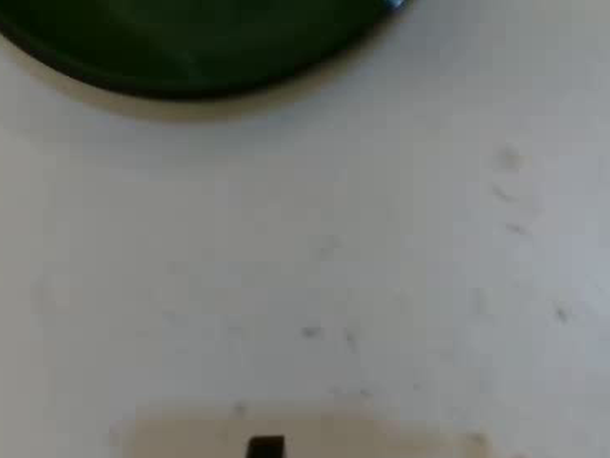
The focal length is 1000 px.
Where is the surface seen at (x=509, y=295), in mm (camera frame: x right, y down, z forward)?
(77, 25, 375)

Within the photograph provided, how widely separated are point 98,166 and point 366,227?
0.11 m

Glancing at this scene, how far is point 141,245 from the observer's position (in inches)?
15.74

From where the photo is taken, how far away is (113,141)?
0.41 meters

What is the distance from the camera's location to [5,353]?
0.40 meters

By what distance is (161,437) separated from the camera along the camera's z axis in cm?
38.9

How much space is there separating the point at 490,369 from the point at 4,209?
205mm

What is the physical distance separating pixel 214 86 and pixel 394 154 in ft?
0.24

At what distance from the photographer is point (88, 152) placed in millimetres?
410

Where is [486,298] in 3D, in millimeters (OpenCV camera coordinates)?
(69, 26, 376)

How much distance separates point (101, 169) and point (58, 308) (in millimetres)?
59

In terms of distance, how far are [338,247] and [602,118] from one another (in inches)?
4.35

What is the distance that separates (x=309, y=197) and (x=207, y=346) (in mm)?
71

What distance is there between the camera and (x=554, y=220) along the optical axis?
1.234 feet

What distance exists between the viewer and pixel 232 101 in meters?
0.40

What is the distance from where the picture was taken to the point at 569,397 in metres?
0.37

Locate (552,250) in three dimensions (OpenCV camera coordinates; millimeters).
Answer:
(93, 8, 375)

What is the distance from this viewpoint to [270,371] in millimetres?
385
